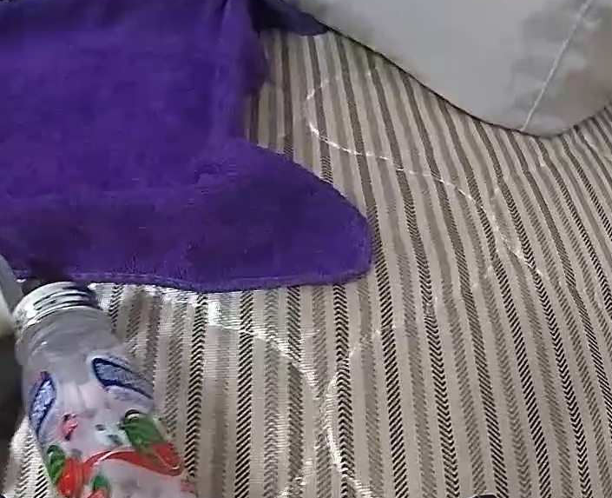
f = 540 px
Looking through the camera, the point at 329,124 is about 24.3 centimetres away.
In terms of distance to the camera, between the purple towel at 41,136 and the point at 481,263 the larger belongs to the purple towel at 41,136.
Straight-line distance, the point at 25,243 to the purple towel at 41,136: 9.2 centimetres.
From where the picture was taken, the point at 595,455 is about 14.7 centimetres away.
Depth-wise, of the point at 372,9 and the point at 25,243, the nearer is the point at 25,243.
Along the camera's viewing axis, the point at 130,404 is 12.7 centimetres out.
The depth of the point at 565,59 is 20.4 centimetres.
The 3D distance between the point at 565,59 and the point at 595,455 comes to 15.9 centimetres.
